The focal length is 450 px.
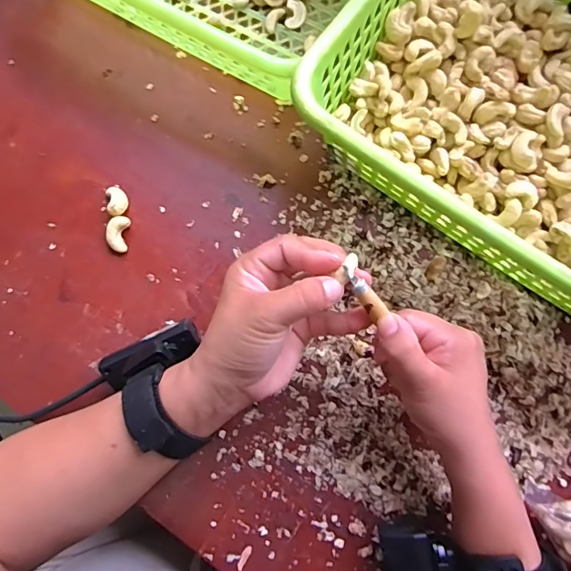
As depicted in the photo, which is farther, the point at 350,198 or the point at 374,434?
the point at 350,198

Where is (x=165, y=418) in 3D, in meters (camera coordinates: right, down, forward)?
(-0.072, 0.080, 0.272)

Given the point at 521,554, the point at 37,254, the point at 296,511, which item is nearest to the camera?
the point at 521,554

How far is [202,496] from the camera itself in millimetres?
331

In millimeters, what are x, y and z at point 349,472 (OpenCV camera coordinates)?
(47, 138, 335)

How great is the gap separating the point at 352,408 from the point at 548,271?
165 mm

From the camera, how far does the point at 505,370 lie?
13.59 inches

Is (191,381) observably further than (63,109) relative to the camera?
No

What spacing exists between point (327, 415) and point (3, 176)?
33.7 centimetres

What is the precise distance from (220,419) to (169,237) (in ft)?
0.53

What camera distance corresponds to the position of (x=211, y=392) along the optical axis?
274mm

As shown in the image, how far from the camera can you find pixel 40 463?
27.6 cm

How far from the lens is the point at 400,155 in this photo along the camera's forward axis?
36.3 cm

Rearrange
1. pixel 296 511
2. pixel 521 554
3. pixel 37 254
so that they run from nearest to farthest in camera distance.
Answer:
pixel 521 554, pixel 296 511, pixel 37 254

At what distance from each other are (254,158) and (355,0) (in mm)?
140

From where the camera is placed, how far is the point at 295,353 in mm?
301

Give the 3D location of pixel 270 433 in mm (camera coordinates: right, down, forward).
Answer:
(-12, 111, 343)

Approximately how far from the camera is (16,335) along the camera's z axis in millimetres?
354

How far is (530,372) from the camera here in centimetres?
34.6

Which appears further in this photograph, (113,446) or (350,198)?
(350,198)

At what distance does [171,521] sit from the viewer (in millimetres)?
328

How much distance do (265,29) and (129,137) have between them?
0.16m

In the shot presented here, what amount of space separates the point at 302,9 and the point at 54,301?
34.3 centimetres
